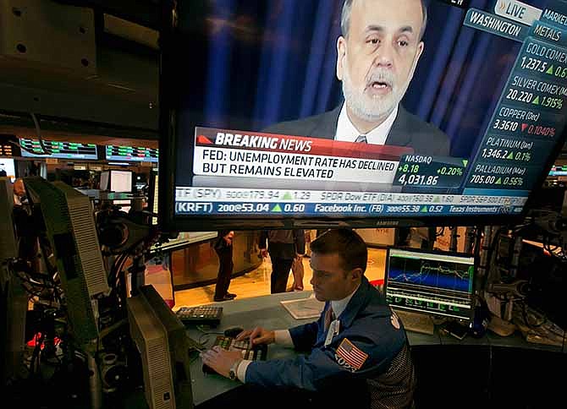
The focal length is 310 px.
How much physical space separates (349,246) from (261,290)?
338 cm

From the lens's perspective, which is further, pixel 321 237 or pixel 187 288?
pixel 187 288

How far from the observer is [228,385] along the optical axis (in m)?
1.20

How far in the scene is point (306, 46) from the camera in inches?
34.3

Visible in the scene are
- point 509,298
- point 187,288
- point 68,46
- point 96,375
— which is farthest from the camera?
point 187,288

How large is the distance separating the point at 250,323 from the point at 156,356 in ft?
3.14

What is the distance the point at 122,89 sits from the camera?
1.01 metres

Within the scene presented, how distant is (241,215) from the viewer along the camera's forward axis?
994 millimetres

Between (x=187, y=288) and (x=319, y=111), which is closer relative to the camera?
(x=319, y=111)

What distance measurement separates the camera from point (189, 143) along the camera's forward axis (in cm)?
86

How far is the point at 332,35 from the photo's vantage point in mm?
892

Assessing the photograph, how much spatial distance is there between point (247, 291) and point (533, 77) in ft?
13.0

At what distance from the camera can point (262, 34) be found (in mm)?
810

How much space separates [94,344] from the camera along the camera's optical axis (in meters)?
0.76

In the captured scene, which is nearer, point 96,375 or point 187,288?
point 96,375

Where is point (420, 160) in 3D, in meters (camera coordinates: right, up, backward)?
(0.52, 0.17, -1.18)

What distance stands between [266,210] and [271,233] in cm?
263

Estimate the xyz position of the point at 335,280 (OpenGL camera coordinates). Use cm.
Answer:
(23, -34, -139)

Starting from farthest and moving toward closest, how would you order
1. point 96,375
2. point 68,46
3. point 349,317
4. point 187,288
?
point 187,288 → point 349,317 → point 96,375 → point 68,46

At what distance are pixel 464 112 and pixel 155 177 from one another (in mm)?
1216

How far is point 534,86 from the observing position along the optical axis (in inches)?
47.5

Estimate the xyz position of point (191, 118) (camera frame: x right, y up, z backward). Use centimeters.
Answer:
(-25, 23, -84)

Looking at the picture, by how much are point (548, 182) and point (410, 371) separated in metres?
3.98
